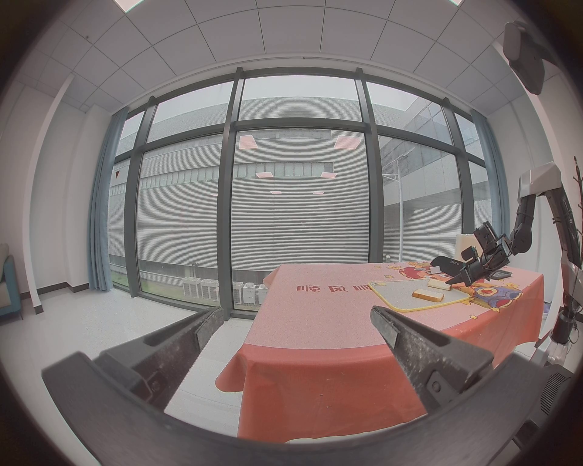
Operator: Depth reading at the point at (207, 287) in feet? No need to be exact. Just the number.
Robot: 5
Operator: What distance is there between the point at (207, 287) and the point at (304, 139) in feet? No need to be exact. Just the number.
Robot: 6
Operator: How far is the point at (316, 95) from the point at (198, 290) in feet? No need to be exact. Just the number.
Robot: 8
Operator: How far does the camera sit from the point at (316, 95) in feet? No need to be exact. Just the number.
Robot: 5
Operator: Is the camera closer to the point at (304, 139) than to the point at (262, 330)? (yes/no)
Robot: No.
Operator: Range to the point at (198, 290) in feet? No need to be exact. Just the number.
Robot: 5
